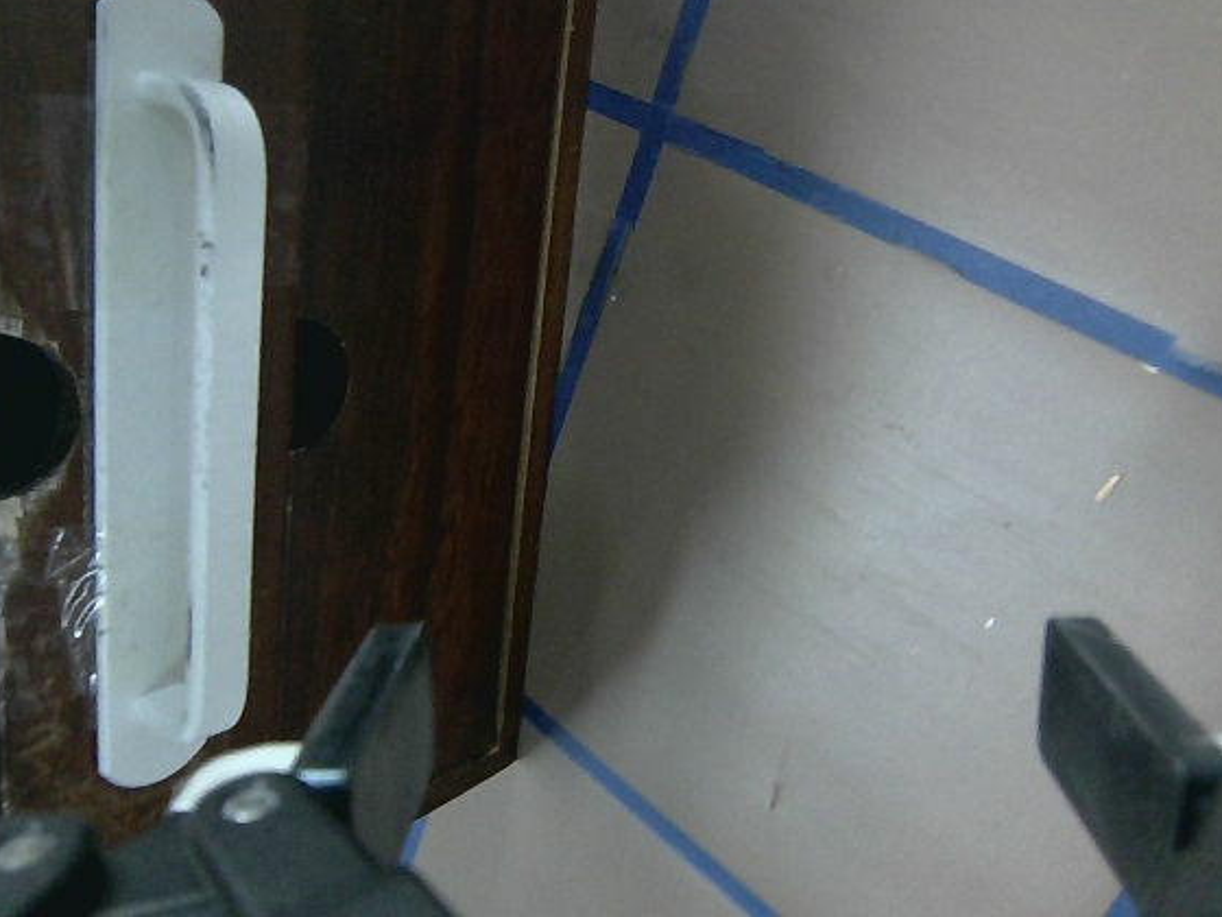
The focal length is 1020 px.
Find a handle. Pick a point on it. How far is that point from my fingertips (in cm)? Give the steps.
Where the fingertips would meet: pixel (733, 637), depth ≈ 15.9 cm
Handle: pixel (177, 143), depth ≈ 22.9 cm
Forward = object depth - fingertip depth = 22.9 - 15.9 = 7.0 cm
Right of the fingertips ≈ -12.0 cm
Down from the fingertips ≈ -9.4 cm
Distance = √(forward² + right² + down²) = √(7.0² + (-12.0)² + (-9.4)²) = 16.8 cm
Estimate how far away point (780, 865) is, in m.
0.35
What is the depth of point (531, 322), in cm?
35.6
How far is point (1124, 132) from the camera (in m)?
0.26
